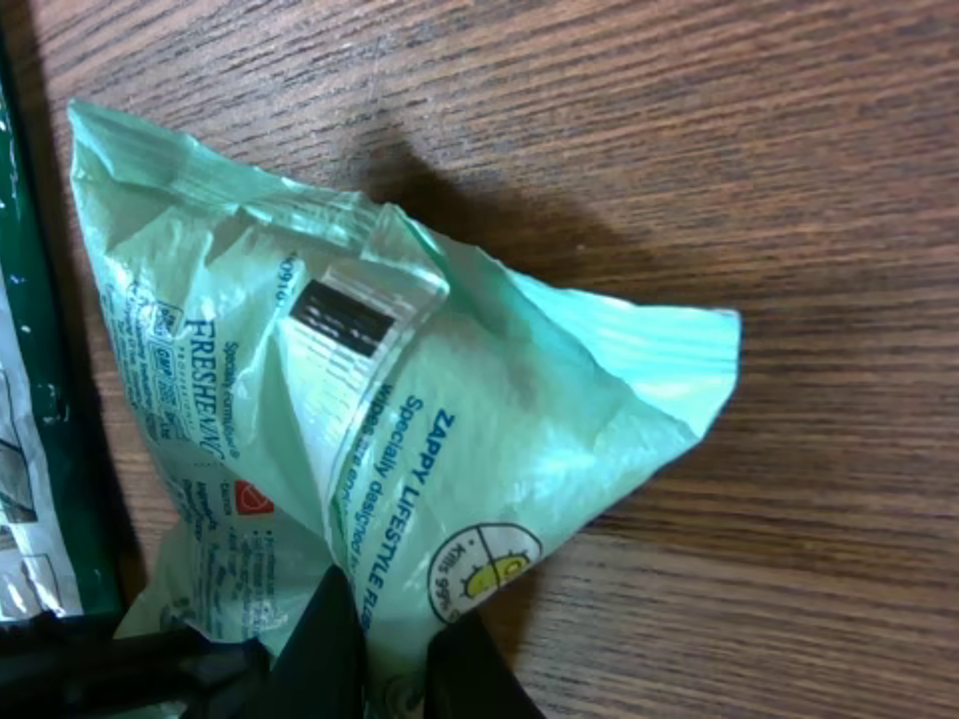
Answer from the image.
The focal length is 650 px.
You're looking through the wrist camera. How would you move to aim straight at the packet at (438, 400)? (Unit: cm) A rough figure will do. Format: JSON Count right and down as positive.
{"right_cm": 0, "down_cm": -4}
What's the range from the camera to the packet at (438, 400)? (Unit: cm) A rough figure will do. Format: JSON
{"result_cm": 7}
